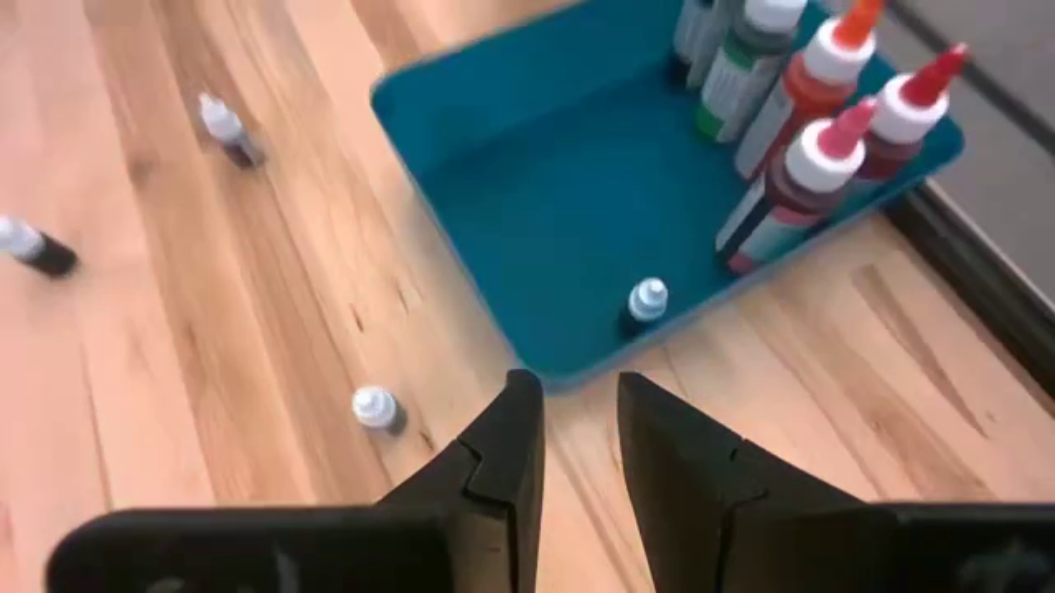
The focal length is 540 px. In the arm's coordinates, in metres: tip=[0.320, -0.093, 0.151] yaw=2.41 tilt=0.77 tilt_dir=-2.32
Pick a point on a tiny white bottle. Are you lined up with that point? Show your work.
Tiny white bottle: at (225, 129)
Spot straight below the gripper: (544, 476)
Gap right in the image ≈ -0.183 m
Gap up in the image ≈ 0.185 m
Image right, in the arm's axes = (cos(yaw), sin(yaw)) = (cos(2.41), sin(2.41)) = (-0.744, 0.668)
Image up, in the arm's axes = (-sin(yaw), cos(yaw)) = (-0.668, -0.744)
Move = gap right * image right + gap up * image up = -0.183 * (-0.744, 0.668) + 0.185 * (-0.668, -0.744) = (0.013, -0.260) m
Target = tip + move = (0.320, -0.093) + (0.013, -0.260) = (0.333, -0.353) m
Distance to move = sqrt(0.013^2 + (-0.260)^2) = 0.260 m
Lined up (within 0.02 m)? 0.260 >= 0.02, so no
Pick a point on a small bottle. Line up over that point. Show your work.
Small bottle: at (793, 196)
Spot straight below the gripper: (544, 476)
Gap right in the image ≈ 0.109 m
Gap up in the image ≈ 0.111 m
Image right, in the arm's axes = (cos(yaw), sin(yaw)) = (cos(2.41), sin(2.41)) = (-0.744, 0.668)
Image up, in the arm's axes = (-sin(yaw), cos(yaw)) = (-0.668, -0.744)
Move = gap right * image right + gap up * image up = 0.109 * (-0.744, 0.668) + 0.111 * (-0.668, -0.744) = (-0.155, -0.010) m
Target = tip + move = (0.320, -0.093) + (-0.155, -0.010) = (0.165, -0.103) m
Distance to move = sqrt((-0.155)^2 + (-0.010)^2) = 0.155 m
Lined up before moving (within 0.02 m)? 0.155 >= 0.02, so no
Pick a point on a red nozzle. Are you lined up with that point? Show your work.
Red nozzle: at (925, 88)
Spot straight below the gripper: (544, 476)
Gap right in the image ≈ 0.156 m
Gap up in the image ≈ 0.144 m
Image right, in the arm's axes = (cos(yaw), sin(yaw)) = (cos(2.41), sin(2.41)) = (-0.744, 0.668)
Image up, in the arm's axes = (-sin(yaw), cos(yaw)) = (-0.668, -0.744)
Move = gap right * image right + gap up * image up = 0.156 * (-0.744, 0.668) + 0.144 * (-0.668, -0.744) = (-0.212, -0.003) m
Target = tip + move = (0.320, -0.093) + (-0.212, -0.003) = (0.108, -0.096) m
Distance to move = sqrt((-0.212)^2 + (-0.003)^2) = 0.212 m
Lined up (within 0.02 m)? 0.212 >= 0.02, so no
